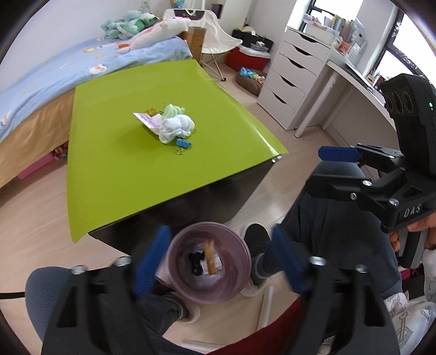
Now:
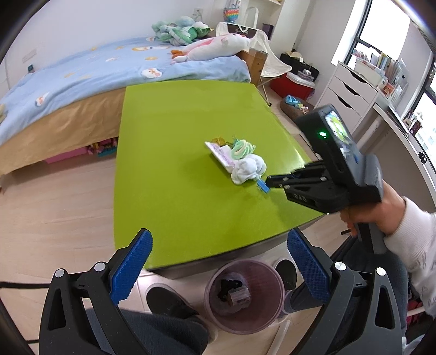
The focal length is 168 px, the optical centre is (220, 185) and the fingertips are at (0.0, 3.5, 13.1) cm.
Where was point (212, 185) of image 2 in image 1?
[144, 150]
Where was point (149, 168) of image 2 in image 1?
[90, 149]
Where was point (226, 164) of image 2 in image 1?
[152, 127]
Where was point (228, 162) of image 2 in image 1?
[154, 125]
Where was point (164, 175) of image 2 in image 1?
[102, 151]
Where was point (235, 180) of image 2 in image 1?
[162, 140]
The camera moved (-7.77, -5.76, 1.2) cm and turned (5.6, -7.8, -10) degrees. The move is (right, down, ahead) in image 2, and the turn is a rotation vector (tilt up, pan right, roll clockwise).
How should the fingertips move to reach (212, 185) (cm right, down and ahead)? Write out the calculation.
In image 1: (144, 150)
Lens distortion: too large to triangulate
Depth ≈ 29.1 cm
Right of the camera = (x − centre x) × depth ÷ focal length = (212 − 220) × 29.1 ÷ 168 = -1.4 cm
Down from the camera = (y − centre y) × depth ÷ focal length = (185 − 185) × 29.1 ÷ 168 = 0.0 cm
Offset = (right, down, depth) − fingertips = (-1.4, 0.0, 29.1) − (0.0, 3.5, 13.1) = (-1.4, -3.5, 16.0) cm
Would closing now pinch that exact spot? no
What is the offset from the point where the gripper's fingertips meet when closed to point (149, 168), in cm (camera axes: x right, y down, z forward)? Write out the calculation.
In image 1: (90, 149)
Lens distortion: too large to triangulate
Depth ≈ 28.8 cm
Right of the camera ≈ -12.9 cm
Down from the camera ≈ -3.1 cm
Offset = (right, down, depth) − fingertips = (-12.9, -3.1, 28.8) − (0.0, 3.5, 13.1) = (-12.9, -6.6, 15.7) cm
Would closing now pinch that exact spot? no
